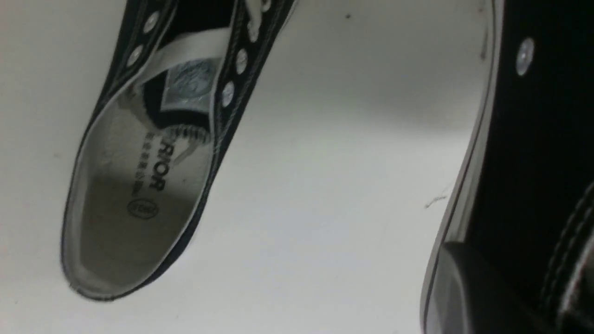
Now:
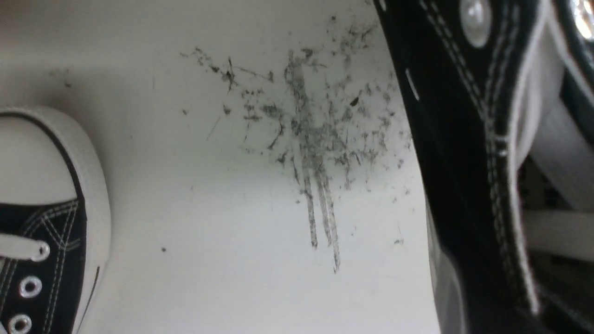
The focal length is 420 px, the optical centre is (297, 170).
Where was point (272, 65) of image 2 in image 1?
out of view
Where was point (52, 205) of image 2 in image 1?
out of view
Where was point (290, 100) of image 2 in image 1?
out of view
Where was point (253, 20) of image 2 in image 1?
out of view
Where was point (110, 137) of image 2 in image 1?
out of view
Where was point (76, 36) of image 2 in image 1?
out of view
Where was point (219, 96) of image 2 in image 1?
out of view
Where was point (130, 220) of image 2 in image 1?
out of view
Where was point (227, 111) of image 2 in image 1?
out of view
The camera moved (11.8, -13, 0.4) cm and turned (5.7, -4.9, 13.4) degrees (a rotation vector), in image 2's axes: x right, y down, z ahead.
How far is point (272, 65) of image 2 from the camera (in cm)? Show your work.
Same point in image 1: out of view, so can't triangulate
Depth by eye ≈ 29.5 cm
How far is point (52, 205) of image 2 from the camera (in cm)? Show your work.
Same point in image 1: out of view, so can't triangulate
Depth by eye ≈ 23.0 cm
